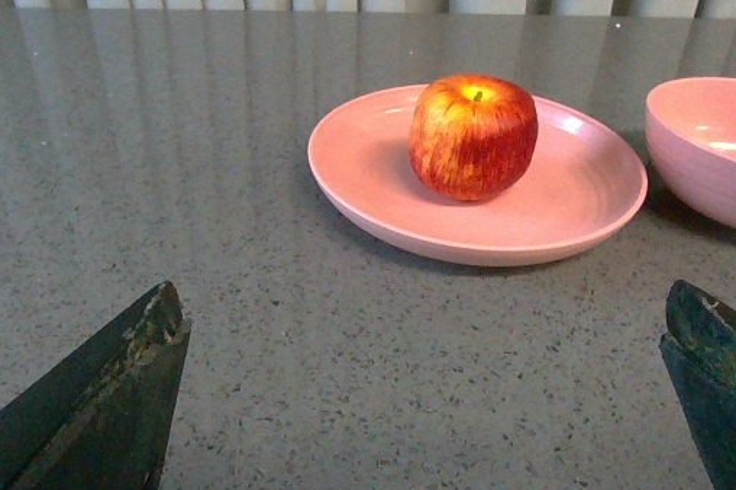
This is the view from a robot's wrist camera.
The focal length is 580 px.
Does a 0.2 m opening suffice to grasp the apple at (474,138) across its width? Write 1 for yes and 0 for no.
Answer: 1
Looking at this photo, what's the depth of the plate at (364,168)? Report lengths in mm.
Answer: Maybe 357 mm.
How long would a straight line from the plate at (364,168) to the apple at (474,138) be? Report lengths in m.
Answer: ~0.085 m
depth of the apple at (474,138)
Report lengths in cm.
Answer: 29.5 cm from the camera.
